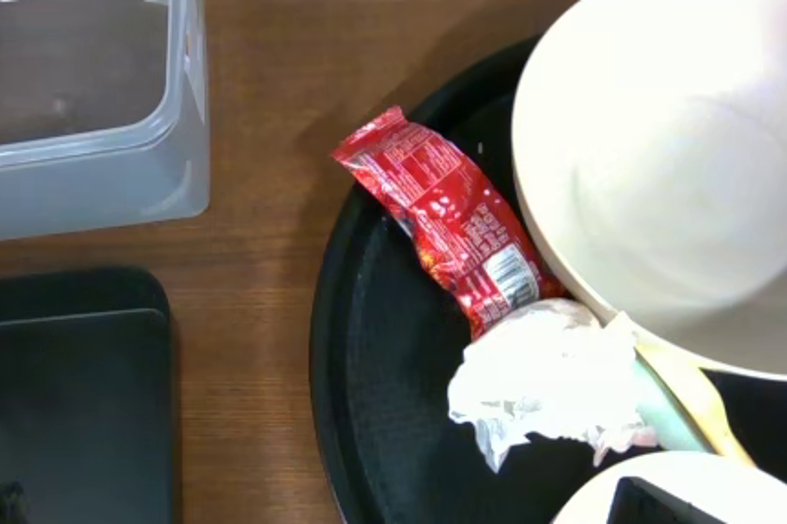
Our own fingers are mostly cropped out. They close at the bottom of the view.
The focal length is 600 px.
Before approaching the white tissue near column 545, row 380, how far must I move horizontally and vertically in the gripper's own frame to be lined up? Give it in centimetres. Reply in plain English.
Move the gripper 9.2 cm right and 6.6 cm down.

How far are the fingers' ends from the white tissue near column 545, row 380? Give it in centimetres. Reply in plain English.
Something like 17.8 cm.

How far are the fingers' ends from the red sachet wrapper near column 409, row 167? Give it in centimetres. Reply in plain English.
Something like 21.0 cm.

